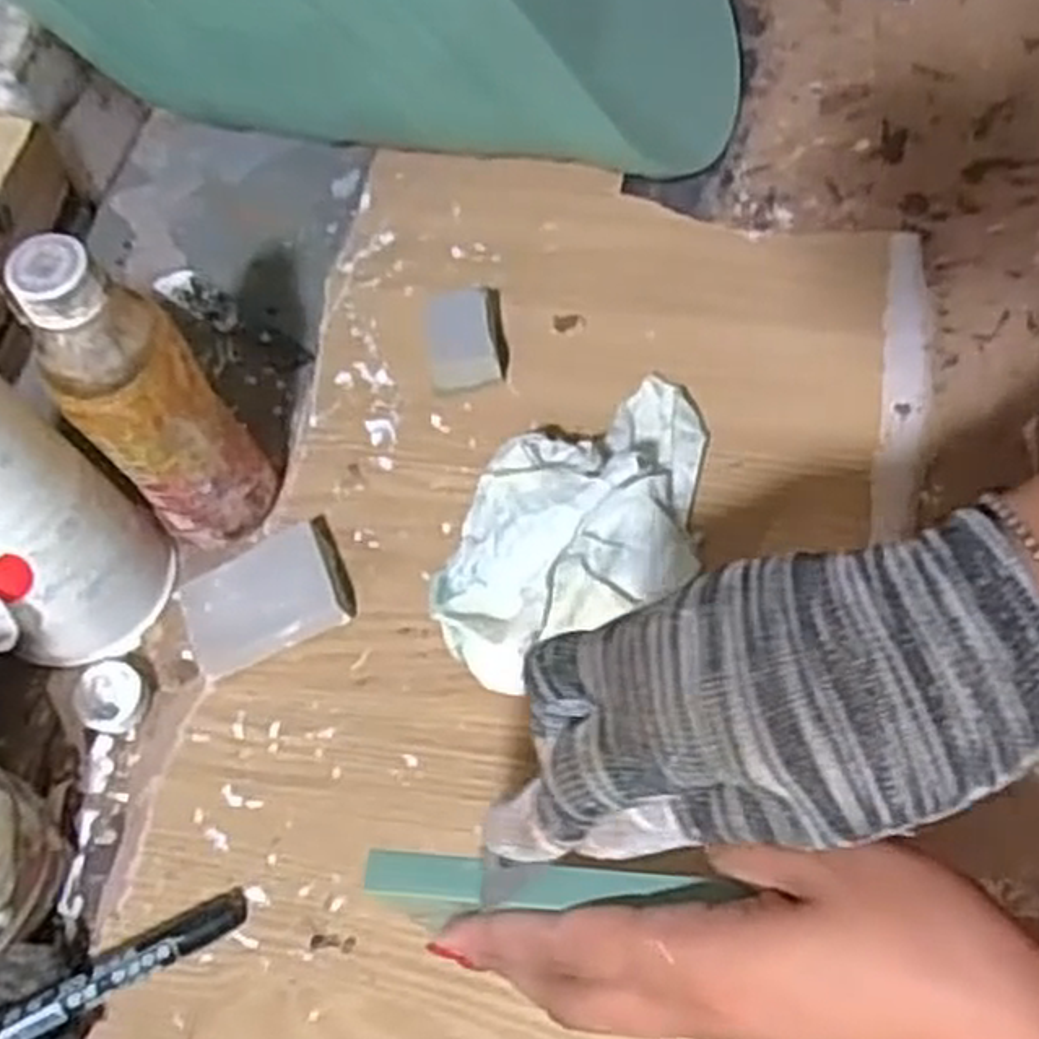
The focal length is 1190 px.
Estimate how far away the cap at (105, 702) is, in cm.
52.2
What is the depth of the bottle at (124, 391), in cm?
49.1
